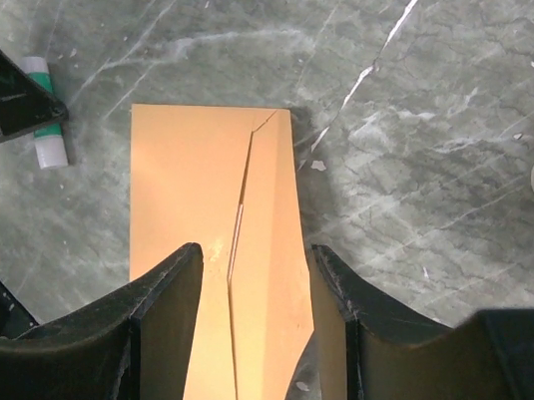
From the end effector fingertips to the green-and-white glue stick tube located at (51, 152) it is 9.5 inches.
From the end effector fingertips to the envelope it is 5.6 inches.
